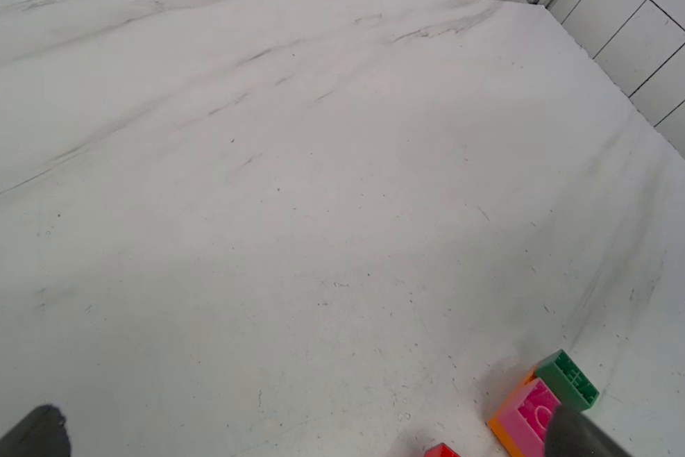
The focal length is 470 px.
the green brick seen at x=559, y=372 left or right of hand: right
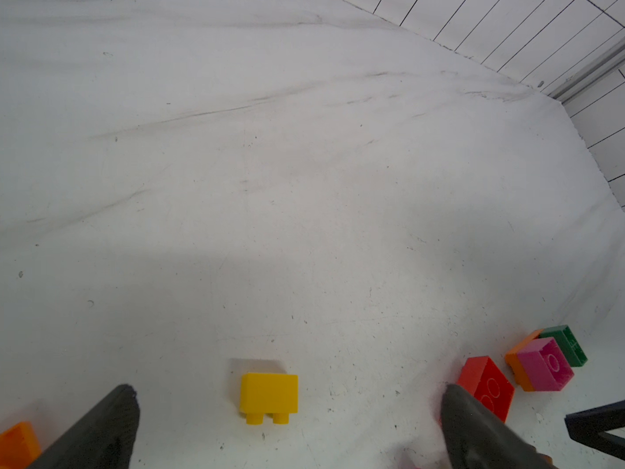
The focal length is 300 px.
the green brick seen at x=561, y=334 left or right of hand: right
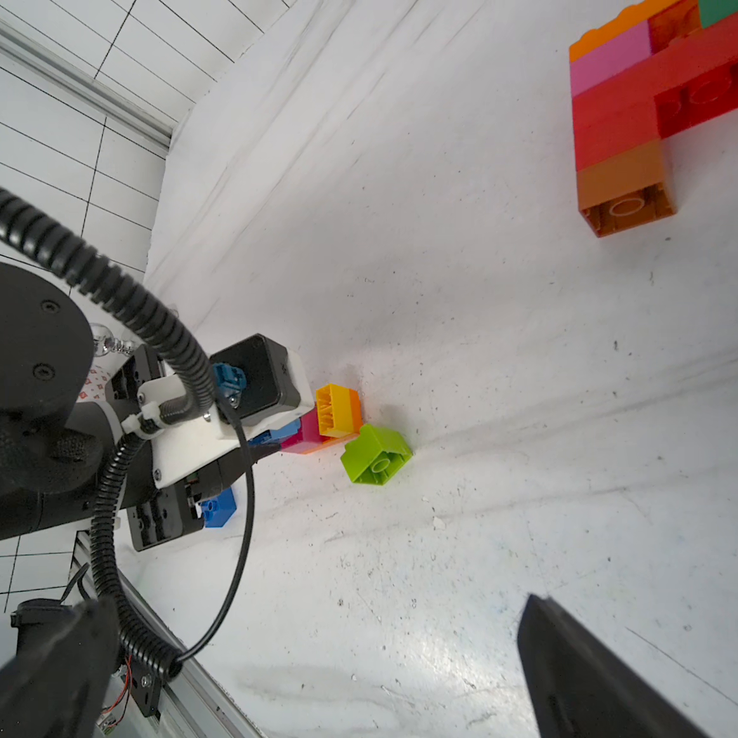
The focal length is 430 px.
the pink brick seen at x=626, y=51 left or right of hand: right
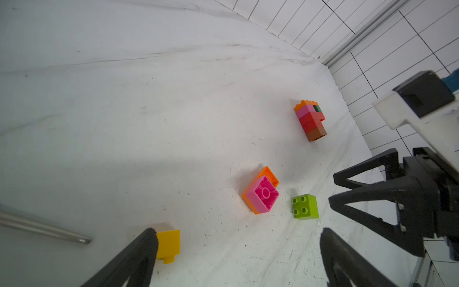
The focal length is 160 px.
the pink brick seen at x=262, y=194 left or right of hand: right
